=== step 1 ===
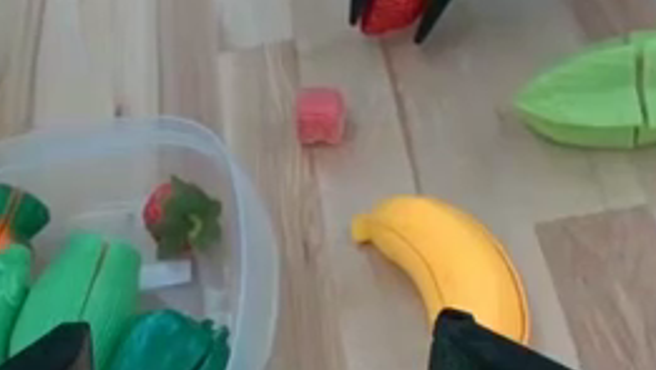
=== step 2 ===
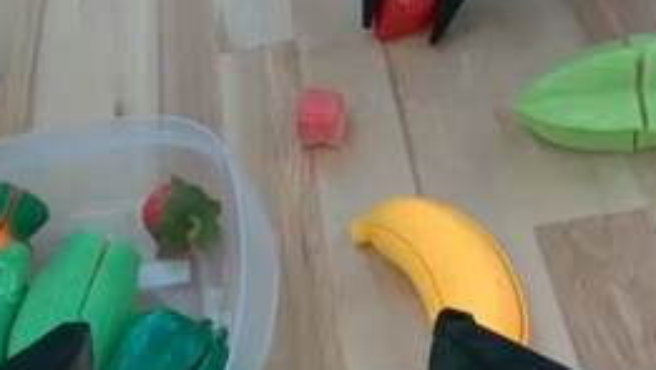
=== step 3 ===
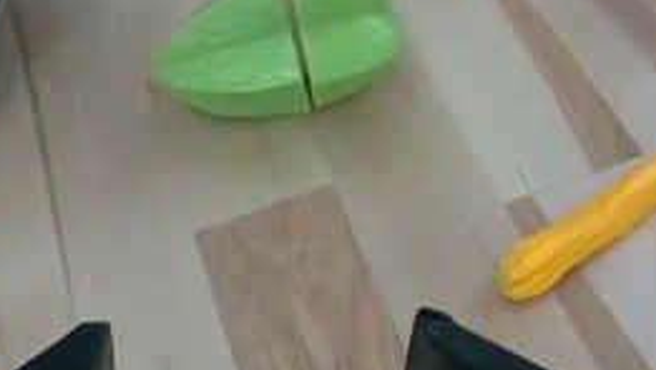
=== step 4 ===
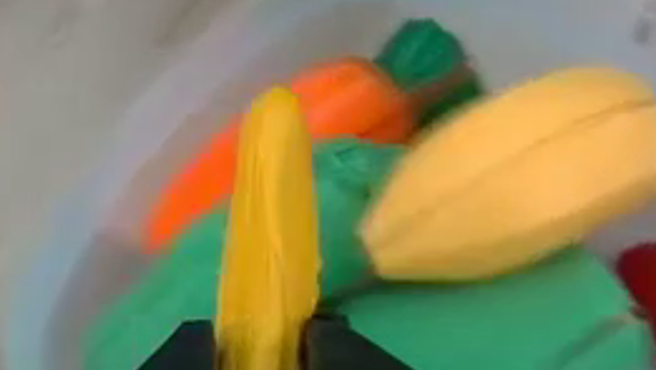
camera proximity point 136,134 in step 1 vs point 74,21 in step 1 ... Point 136,134 in step 1.
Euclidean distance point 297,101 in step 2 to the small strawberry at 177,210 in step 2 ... 11 cm.
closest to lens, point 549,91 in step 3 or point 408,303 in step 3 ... Point 408,303 in step 3.
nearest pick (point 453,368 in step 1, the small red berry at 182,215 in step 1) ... Point 453,368 in step 1.
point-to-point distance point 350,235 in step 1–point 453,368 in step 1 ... 28 cm.
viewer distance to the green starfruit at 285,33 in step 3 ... 25 cm.
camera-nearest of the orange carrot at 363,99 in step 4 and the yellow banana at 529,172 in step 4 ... The yellow banana.
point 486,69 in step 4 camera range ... 22 cm.
